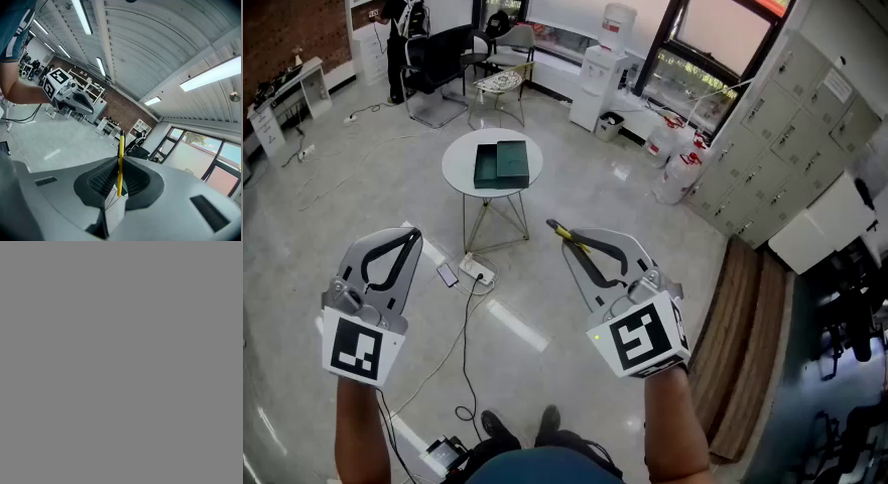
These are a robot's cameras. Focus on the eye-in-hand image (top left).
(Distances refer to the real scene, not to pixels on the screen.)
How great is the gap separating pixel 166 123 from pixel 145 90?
2.665 meters

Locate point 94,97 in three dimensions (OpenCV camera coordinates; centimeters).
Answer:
(-190.6, -163.7, 490.7)

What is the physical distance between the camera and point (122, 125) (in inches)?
214.21

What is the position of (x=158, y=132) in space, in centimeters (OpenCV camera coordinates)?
(265.9, 87.6, 463.8)

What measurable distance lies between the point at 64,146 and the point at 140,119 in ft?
15.810

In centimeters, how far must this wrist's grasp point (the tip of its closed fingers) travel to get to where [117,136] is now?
542.0

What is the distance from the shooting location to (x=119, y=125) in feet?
17.826

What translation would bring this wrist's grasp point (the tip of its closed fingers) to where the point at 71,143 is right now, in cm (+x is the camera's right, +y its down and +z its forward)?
(-153.6, 68.2, 181.5)

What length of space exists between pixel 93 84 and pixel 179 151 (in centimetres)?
696.8

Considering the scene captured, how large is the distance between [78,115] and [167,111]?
556.8cm

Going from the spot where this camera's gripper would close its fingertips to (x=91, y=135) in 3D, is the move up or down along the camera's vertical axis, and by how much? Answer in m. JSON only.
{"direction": "down", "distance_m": 0.689}

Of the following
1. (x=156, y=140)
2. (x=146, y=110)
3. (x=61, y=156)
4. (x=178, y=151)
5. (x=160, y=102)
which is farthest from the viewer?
(x=146, y=110)

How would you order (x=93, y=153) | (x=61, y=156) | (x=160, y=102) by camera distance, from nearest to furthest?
(x=61, y=156), (x=93, y=153), (x=160, y=102)

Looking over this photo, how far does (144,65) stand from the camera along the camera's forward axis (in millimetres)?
2017

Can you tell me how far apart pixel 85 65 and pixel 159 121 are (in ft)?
25.041

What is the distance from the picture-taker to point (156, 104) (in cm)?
409.6

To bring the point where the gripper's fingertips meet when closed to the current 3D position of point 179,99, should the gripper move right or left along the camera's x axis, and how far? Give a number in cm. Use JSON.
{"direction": "right", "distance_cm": 228.4}

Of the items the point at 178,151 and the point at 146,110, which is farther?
the point at 146,110

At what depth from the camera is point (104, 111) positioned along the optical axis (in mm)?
5351

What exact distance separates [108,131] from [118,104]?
2.192 metres

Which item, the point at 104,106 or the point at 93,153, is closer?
the point at 93,153

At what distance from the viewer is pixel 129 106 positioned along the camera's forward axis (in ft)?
17.682

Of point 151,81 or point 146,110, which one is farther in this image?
point 146,110

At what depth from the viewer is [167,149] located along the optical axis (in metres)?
3.400

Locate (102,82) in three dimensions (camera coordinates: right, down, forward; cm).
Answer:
(-145.3, -309.2, 524.2)

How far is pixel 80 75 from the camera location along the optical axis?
468.2 centimetres

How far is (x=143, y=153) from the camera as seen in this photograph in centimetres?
248.8
